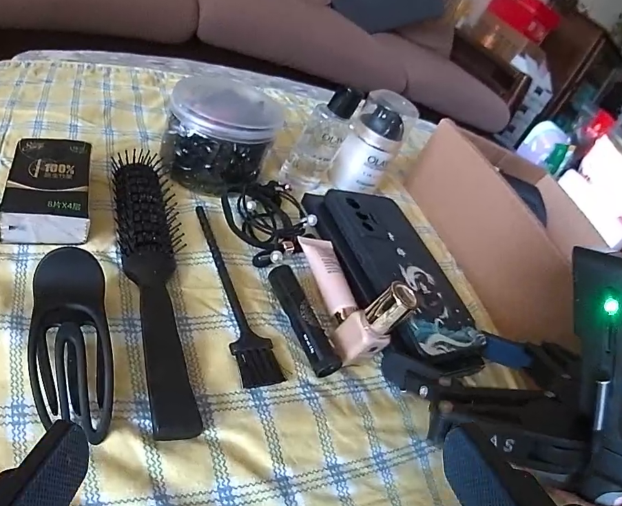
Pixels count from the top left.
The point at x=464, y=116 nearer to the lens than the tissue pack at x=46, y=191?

No.

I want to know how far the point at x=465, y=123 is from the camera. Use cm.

145 cm.

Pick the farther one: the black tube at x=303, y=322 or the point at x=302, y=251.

The point at x=302, y=251.

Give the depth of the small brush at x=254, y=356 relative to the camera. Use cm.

21 cm.

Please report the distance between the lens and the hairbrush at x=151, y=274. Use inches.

9 in.

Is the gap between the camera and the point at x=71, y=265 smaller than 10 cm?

No.

